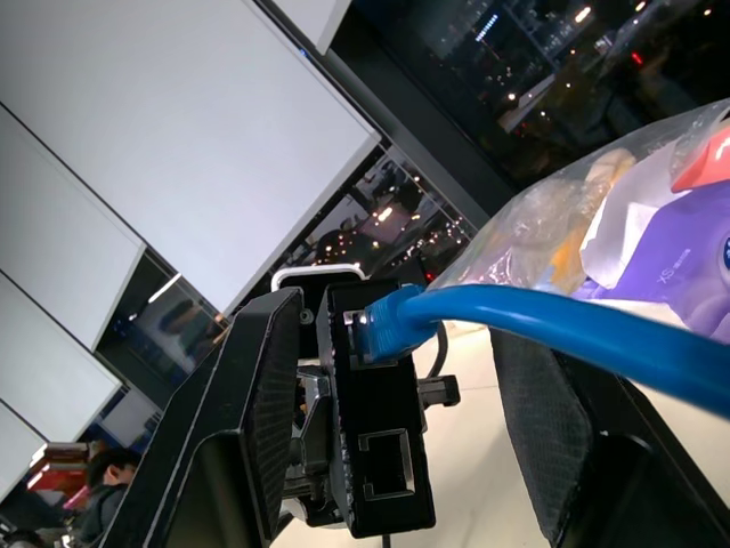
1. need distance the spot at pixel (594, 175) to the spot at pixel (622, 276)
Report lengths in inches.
approximately 10.5in
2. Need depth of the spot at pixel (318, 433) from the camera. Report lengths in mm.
approximately 132mm
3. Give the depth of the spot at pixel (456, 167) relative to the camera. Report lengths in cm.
approximately 114.1cm
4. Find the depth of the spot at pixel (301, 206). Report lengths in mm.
approximately 1257mm
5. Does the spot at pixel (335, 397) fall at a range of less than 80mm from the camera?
no
